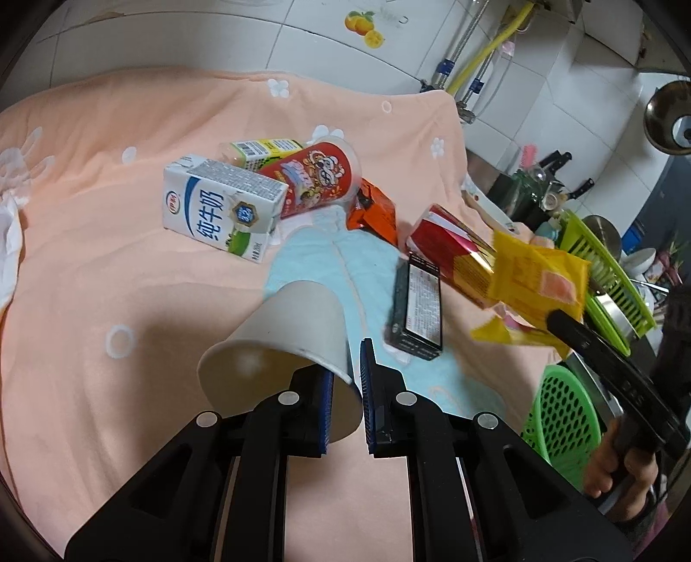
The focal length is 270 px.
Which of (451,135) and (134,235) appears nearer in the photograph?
(134,235)

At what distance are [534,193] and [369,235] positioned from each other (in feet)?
2.19

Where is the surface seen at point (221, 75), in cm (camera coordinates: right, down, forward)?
(-16.9, -27.1, 24.8)

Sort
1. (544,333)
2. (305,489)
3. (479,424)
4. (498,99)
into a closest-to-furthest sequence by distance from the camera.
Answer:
1. (479,424)
2. (305,489)
3. (544,333)
4. (498,99)

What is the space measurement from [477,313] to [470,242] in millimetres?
90

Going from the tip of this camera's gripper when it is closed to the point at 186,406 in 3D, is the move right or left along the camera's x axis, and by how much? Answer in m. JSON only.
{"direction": "left", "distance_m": 0.098}

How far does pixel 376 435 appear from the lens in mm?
65

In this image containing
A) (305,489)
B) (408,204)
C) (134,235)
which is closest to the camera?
(305,489)

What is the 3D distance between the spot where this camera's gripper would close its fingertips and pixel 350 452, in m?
0.08

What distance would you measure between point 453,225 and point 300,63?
33.8 cm

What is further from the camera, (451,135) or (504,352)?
(451,135)

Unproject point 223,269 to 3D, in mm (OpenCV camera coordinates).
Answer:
(-105, -8, 208)

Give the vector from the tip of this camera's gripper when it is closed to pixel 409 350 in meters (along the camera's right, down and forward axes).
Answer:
(0.054, 0.027, 0.091)

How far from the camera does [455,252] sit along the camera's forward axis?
11.41 inches

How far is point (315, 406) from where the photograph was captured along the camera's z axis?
0.08 m

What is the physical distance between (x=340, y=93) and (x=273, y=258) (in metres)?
0.34

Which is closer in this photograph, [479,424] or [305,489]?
[479,424]

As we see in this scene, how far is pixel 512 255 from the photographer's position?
0.19m

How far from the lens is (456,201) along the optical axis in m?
0.54

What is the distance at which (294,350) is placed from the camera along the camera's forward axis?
94 mm

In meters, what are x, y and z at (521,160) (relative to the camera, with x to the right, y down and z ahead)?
(0.559, -0.380, 0.664)

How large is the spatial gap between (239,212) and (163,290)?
8.7cm

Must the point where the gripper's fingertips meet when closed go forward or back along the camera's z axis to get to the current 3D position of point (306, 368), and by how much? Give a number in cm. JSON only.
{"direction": "back", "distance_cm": 3.4}

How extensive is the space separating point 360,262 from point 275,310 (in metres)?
0.17

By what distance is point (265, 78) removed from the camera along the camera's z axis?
0.29 metres

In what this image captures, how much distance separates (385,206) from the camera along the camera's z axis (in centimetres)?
33.9

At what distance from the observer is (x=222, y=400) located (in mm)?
116
